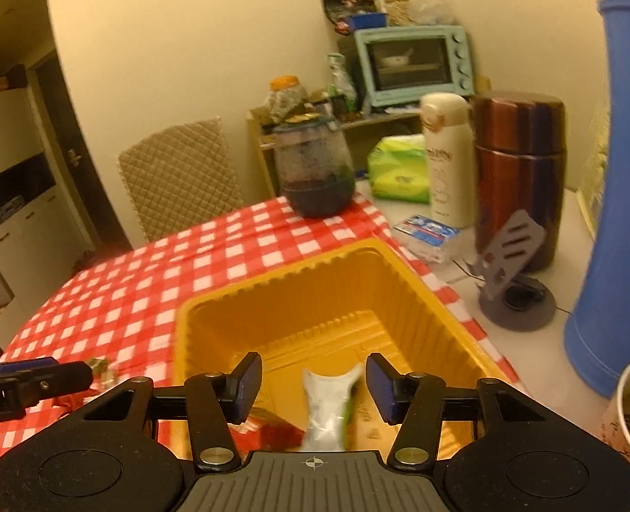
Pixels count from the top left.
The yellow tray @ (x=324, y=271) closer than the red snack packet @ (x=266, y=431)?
Nope.
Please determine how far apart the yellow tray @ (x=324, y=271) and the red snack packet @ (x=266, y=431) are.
roughly 0.167 m
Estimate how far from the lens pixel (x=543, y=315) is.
About 0.273 m.
